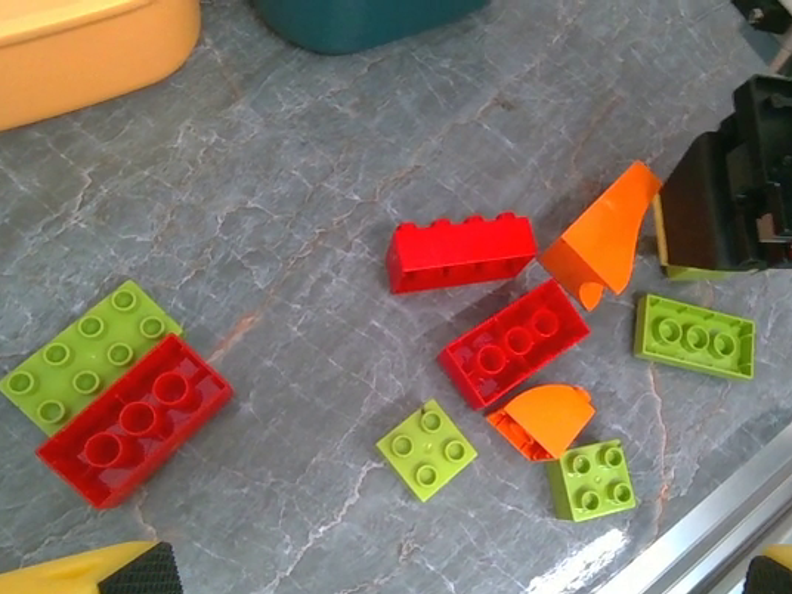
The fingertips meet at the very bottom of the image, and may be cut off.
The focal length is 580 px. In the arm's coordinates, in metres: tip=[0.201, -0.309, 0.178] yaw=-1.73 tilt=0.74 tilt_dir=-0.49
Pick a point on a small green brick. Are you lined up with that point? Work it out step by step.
Small green brick: at (65, 376)
Where the gripper would land if it went straight down: (359, 527)
Gap right in the picture ≈ -0.118 m
Gap up in the picture ≈ 0.060 m
Picture right, in the arm's axes = (cos(yaw), sin(yaw)) = (cos(-1.73), sin(-1.73)) = (-0.159, -0.987)
Picture up, in the arm's axes = (-sin(yaw), cos(yaw)) = (0.987, -0.159)
Move = gap right × picture right + gap up × picture up = -0.118 × (-0.159, -0.987) + 0.060 × (0.987, -0.159) = (0.078, 0.107) m
Goal = tip + move = (0.201, -0.309) + (0.078, 0.107) = (0.279, -0.202) m
Length of the move = √(0.078² + 0.107²) = 0.132 m
Lined up (within 0.02 m)? 0.132 ≥ 0.02, so no
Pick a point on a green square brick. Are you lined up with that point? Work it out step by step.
Green square brick: at (590, 483)
Where the gripper would land if it went straight down: (359, 527)
Gap right in the picture ≈ 0.100 m
Gap up in the picture ≈ 0.017 m
Picture right, in the arm's axes = (cos(yaw), sin(yaw)) = (cos(-1.73), sin(-1.73)) = (-0.159, -0.987)
Picture up, in the arm's axes = (-sin(yaw), cos(yaw)) = (0.987, -0.159)
Move = gap right × picture right + gap up × picture up = 0.100 × (-0.159, -0.987) + 0.017 × (0.987, -0.159) = (0.001, -0.101) m
Goal = tip + move = (0.201, -0.309) + (0.001, -0.101) = (0.202, -0.410) m
Length of the move = √(0.001² + (-0.101)²) = 0.101 m
Lined up (within 0.02 m)? 0.101 ≥ 0.02, so no
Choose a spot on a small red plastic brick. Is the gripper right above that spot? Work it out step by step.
Small red plastic brick: at (117, 442)
Where the gripper would land if it went straight down: (359, 527)
Gap right in the picture ≈ -0.094 m
Gap up in the picture ≈ 0.034 m
Picture right, in the arm's axes = (cos(yaw), sin(yaw)) = (cos(-1.73), sin(-1.73)) = (-0.159, -0.987)
Picture up, in the arm's axes = (-sin(yaw), cos(yaw)) = (0.987, -0.159)
Move = gap right × picture right + gap up × picture up = -0.094 × (-0.159, -0.987) + 0.034 × (0.987, -0.159) = (0.049, 0.087) m
Goal = tip + move = (0.201, -0.309) + (0.049, 0.087) = (0.250, -0.222) m
Length of the move = √(0.049² + 0.087²) = 0.100 m
Lined up (within 0.02 m)? 0.100 ≥ 0.02, so no
